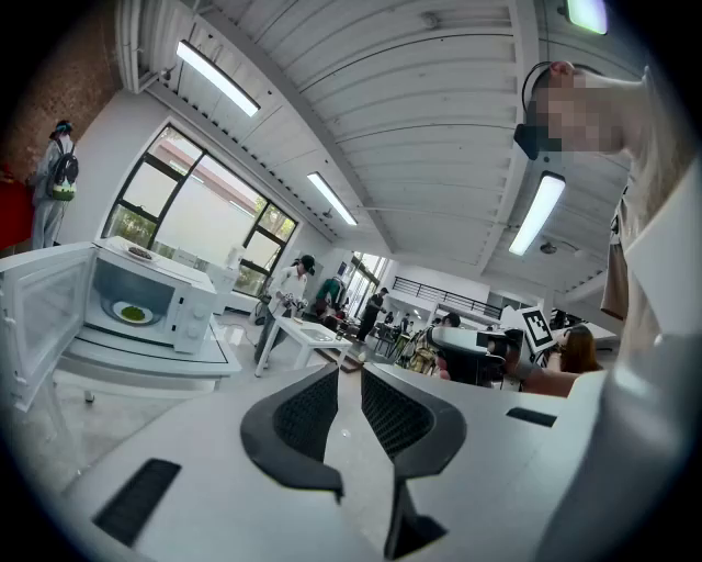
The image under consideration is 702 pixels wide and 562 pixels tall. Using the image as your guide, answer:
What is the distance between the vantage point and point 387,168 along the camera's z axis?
5.921 feet

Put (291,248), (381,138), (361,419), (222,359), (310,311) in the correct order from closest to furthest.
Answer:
1. (222,359)
2. (381,138)
3. (361,419)
4. (291,248)
5. (310,311)

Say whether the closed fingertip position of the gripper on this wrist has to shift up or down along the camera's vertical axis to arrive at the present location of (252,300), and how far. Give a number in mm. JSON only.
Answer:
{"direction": "down", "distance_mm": 310}

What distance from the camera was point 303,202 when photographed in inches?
141.00

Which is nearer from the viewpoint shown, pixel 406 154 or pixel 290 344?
pixel 406 154

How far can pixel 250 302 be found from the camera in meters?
3.330

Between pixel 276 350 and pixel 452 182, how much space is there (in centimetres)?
338.5

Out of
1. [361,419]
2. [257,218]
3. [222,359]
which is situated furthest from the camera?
[257,218]

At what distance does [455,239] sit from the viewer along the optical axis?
8.341ft

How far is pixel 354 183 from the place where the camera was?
2148 millimetres

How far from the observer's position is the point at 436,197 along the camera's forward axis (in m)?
1.906

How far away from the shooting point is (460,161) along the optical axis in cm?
127.6

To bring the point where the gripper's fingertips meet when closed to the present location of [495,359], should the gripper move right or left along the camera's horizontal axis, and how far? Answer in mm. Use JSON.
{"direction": "right", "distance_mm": 157}

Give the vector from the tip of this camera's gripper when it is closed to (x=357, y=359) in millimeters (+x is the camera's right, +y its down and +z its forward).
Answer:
(147, 1617, 3364)

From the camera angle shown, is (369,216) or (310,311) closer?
(369,216)

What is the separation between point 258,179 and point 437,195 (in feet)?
10.475

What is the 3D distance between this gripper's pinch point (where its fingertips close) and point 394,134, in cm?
203.0

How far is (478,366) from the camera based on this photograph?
15.8 centimetres

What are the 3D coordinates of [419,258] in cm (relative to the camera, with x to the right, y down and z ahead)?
(155.0, -56.5, 352.3)

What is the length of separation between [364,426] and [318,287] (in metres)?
3.669

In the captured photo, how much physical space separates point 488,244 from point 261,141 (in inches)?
151.15

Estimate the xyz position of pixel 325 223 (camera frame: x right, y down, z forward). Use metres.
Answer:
(-0.658, -1.609, 4.243)

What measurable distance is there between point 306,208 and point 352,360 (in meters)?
3.664

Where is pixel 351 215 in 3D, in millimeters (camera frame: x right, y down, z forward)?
(26, -1134, 2644)

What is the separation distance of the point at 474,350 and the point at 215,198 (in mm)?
3923

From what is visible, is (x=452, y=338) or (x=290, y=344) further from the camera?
(x=290, y=344)

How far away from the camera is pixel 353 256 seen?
5167 millimetres
